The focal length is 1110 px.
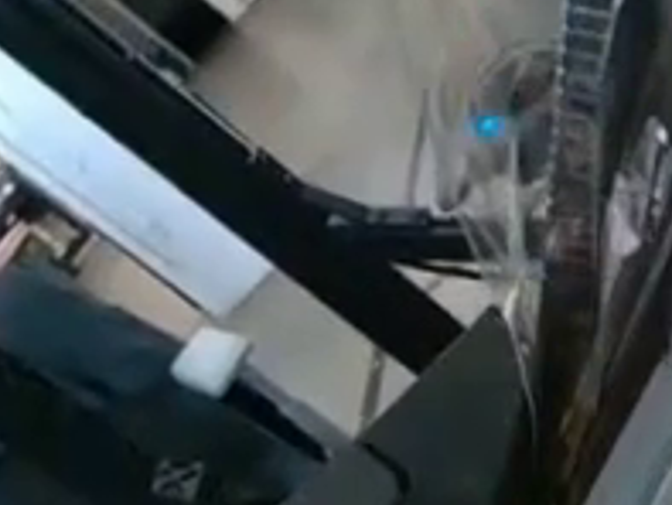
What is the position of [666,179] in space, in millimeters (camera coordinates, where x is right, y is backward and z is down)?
(22, -72, -5)

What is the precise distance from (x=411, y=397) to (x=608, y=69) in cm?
2.9

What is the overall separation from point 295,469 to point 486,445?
6.334ft

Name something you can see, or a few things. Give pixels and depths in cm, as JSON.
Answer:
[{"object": "wrapper", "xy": [649, 363], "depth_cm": 7.6}]

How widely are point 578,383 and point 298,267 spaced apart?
58.6cm

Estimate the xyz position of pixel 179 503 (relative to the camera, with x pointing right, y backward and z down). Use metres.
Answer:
(-0.106, -0.825, 0.176)

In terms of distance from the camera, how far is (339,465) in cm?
7.3

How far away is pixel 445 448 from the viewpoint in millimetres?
75

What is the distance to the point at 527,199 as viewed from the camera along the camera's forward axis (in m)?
0.079

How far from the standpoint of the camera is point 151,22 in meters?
5.428

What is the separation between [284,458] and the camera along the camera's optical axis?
1.970 meters

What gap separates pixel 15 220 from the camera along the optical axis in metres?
5.353

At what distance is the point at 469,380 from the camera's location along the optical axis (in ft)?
0.285

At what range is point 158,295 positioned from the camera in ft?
17.010
